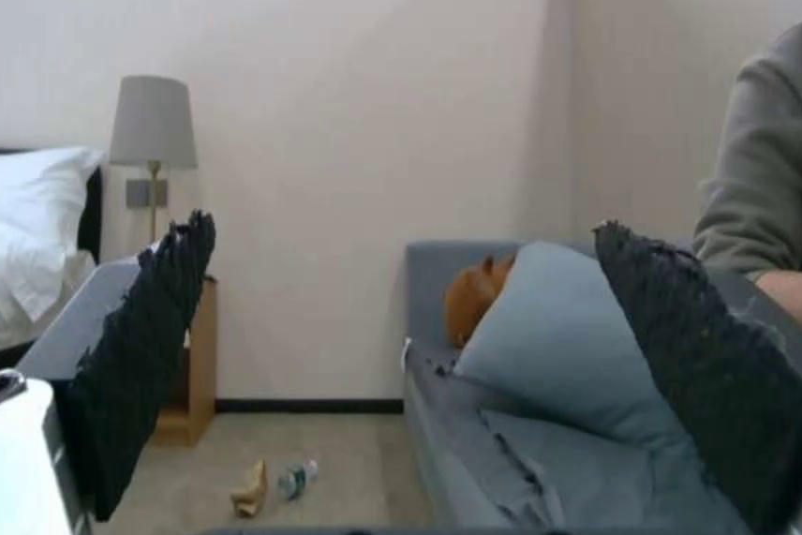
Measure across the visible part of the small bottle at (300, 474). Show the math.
Physical span ≈ 15.3 cm
Edge pixels: (281, 494), (315, 461)
Apparent span = √((315 - 281)² + (494 - 461)²) = 47 px
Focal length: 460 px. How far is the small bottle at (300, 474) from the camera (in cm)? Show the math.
Distance = focal length × physical span / apparent span = 460 × 15.3 / 47 = 149.7 cm
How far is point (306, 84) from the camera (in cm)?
205.9
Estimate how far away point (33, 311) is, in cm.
136.6
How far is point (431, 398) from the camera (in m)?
1.18
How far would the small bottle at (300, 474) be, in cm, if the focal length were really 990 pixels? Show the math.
Distance = focal length × physical span / apparent span = 990 × 15.3 / 47 = 322.3 cm
